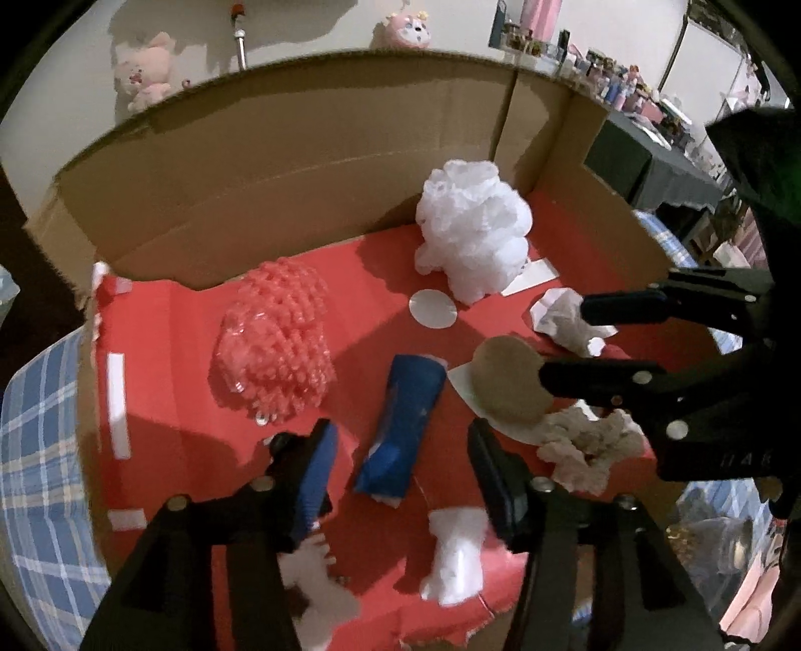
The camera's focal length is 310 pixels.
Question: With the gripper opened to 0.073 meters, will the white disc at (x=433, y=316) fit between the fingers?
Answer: Yes.

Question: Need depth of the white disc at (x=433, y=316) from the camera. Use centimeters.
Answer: Depth: 19.4 centimeters.

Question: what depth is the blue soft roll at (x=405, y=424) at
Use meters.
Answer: The depth is 0.141 meters.

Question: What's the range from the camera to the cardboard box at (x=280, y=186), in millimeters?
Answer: 151 millimeters, roughly.

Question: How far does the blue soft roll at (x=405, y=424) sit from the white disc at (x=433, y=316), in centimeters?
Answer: About 7.9 centimeters apart.

